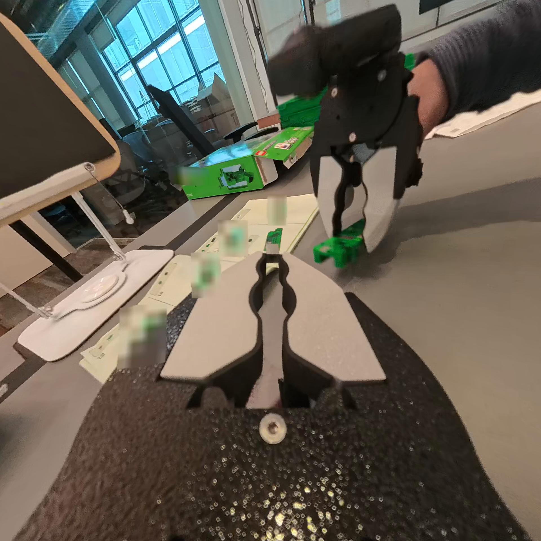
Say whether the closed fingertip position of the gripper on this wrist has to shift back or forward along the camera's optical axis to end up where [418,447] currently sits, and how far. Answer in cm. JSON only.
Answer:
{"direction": "back", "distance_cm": 9.7}

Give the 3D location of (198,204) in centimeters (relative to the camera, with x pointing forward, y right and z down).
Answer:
(60.6, -19.2, -17.6)

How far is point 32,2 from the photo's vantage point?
3355mm

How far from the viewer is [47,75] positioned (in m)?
0.320

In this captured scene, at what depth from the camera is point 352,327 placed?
0.079 metres

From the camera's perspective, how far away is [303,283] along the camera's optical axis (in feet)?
0.331

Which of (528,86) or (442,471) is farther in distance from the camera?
(528,86)

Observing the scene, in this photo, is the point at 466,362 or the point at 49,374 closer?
the point at 466,362

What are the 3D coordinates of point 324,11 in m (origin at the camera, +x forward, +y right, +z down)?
(3.061, 0.724, -3.487)

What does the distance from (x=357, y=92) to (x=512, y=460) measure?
0.254m

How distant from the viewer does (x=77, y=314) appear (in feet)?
1.136

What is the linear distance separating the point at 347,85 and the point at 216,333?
223 millimetres

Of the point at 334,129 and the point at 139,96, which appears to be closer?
the point at 334,129

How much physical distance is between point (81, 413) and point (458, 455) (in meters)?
0.286

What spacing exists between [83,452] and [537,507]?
0.177 m

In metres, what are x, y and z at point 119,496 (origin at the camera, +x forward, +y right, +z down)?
(0.040, -0.027, 0.040)

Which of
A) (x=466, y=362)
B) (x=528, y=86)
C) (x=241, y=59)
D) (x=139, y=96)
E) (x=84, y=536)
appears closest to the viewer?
(x=84, y=536)

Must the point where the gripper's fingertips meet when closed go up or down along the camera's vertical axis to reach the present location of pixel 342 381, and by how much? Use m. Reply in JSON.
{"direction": "down", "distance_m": 0.040}

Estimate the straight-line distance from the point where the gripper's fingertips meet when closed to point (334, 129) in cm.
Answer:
14.8

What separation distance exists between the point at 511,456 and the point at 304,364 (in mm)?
135

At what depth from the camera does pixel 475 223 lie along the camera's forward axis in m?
0.240

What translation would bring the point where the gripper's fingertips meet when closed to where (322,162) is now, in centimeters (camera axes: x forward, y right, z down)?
(8.5, 5.2, -10.0)

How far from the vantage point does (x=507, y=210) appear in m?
0.240

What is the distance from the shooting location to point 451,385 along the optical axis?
142 mm

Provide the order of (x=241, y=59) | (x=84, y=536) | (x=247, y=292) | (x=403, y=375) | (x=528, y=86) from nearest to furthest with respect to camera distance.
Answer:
1. (x=84, y=536)
2. (x=403, y=375)
3. (x=247, y=292)
4. (x=528, y=86)
5. (x=241, y=59)

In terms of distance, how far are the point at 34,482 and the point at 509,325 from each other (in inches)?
14.57

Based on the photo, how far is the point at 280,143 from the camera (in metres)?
0.518
